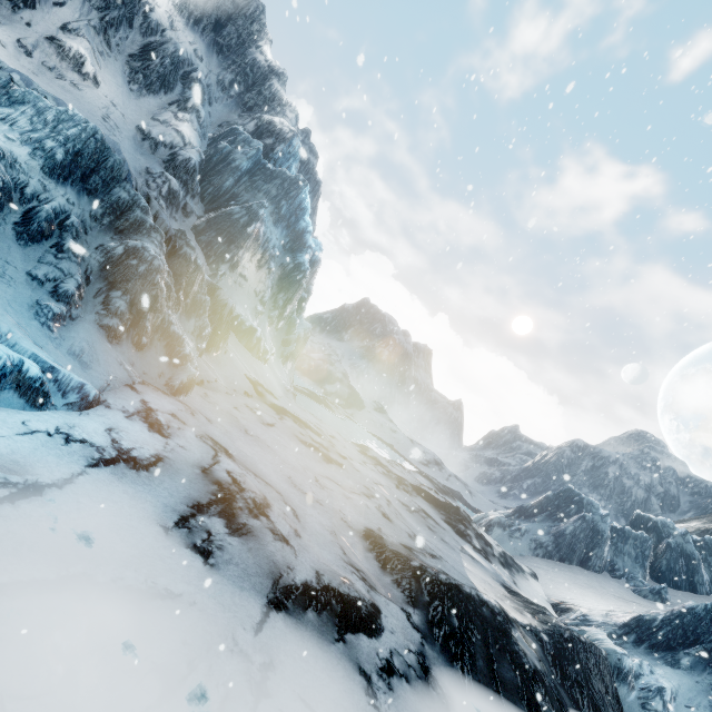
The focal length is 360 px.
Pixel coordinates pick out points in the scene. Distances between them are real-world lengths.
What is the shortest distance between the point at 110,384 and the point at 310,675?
706 cm

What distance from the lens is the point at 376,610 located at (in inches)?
275

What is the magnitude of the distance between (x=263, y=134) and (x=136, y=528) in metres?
32.3

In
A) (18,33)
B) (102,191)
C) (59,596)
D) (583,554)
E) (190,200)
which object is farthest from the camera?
(583,554)

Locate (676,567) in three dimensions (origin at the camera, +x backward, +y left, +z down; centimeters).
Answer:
(-2730, -2461, 1625)

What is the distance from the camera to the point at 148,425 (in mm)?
7637

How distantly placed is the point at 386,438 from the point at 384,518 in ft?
135

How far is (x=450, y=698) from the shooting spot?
6570mm

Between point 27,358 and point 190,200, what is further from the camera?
point 190,200

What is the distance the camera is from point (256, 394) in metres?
17.8

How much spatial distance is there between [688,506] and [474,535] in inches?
2793

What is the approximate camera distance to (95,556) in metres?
4.47

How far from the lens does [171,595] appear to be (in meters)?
4.65

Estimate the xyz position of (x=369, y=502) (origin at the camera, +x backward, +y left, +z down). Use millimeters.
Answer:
(-13633, -533, 5602)

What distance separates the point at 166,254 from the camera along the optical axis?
41.1 feet

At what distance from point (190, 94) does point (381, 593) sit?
3244 cm

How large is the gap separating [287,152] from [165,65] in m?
9.61

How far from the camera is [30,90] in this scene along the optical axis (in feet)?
30.7

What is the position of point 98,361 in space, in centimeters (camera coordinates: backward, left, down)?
(-827, 599, 12)

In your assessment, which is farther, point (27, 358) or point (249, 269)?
point (249, 269)

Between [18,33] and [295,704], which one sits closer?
[295,704]

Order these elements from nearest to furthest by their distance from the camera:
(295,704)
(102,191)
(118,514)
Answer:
(295,704)
(118,514)
(102,191)

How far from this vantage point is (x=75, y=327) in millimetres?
8188
